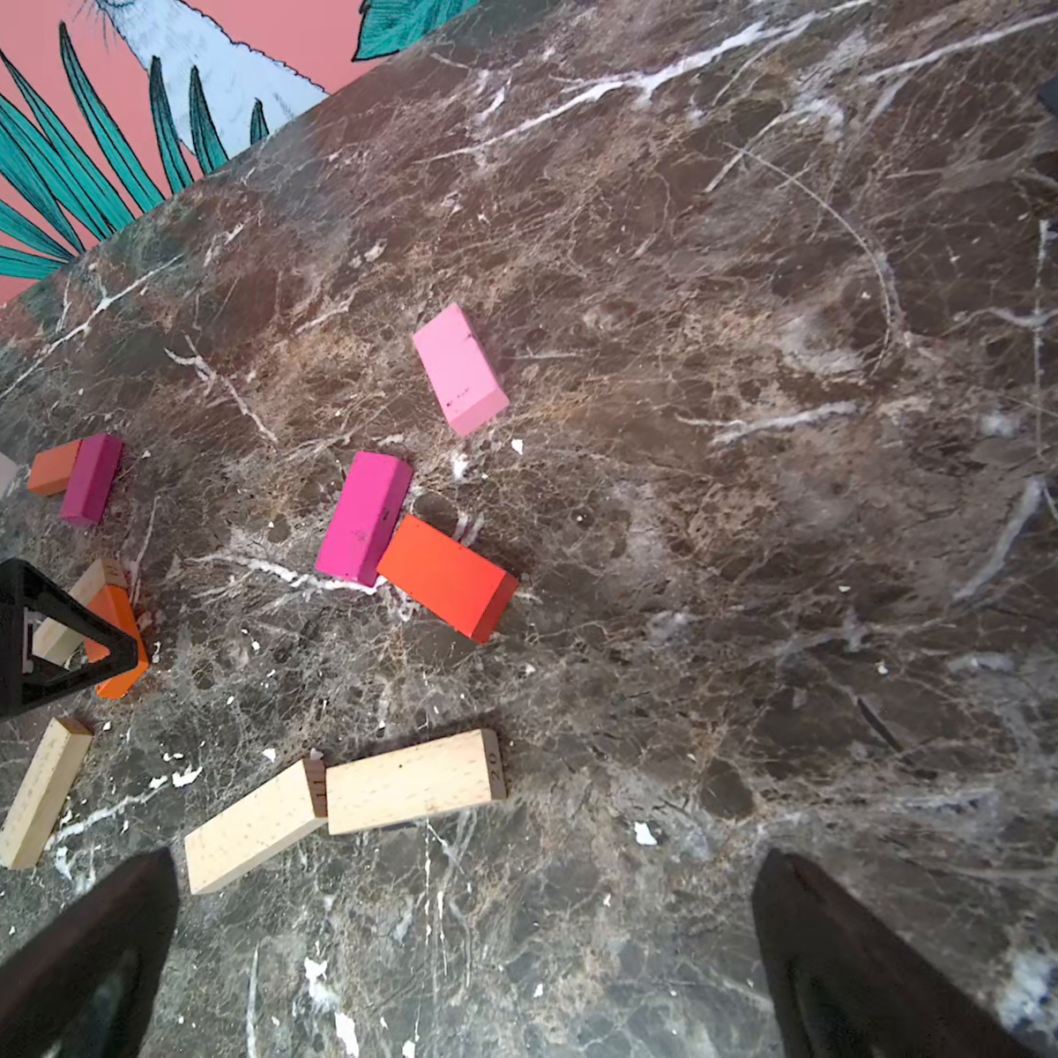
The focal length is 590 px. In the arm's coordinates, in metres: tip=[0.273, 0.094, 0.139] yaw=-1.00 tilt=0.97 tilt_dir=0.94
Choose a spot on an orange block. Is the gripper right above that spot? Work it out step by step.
Orange block: pixel (446, 578)
Going straight down, the gripper lands at: (643, 854)
Offset right in the image ≈ -0.068 m
Offset up in the image ≈ 0.098 m
Image right, in the arm's axes = (cos(yaw), sin(yaw)) = (cos(-1.00), sin(-1.00)) = (0.540, -0.841)
Image up, in the arm's axes = (-sin(yaw), cos(yaw)) = (0.841, 0.540)
Move = offset right × image right + offset up × image up = -0.068 × (0.540, -0.841) + 0.098 × (0.841, 0.540) = (0.046, 0.110) m
Goal = tip + move = (0.273, 0.094) + (0.046, 0.110) = (0.319, 0.204) m
Distance to move = √(0.046² + 0.110²) = 0.119 m
Lined up (within 0.02 m)? 0.119 ≥ 0.02, so no
